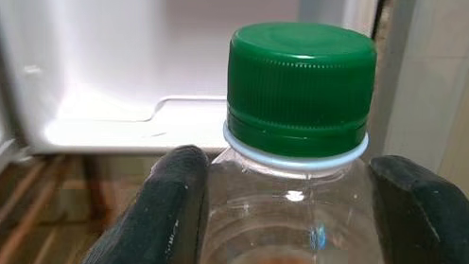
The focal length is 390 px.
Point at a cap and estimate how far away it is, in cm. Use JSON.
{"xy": [301, 86], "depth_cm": 6.7}
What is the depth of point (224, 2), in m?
0.41
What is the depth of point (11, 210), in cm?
38.1
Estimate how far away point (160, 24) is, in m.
0.41
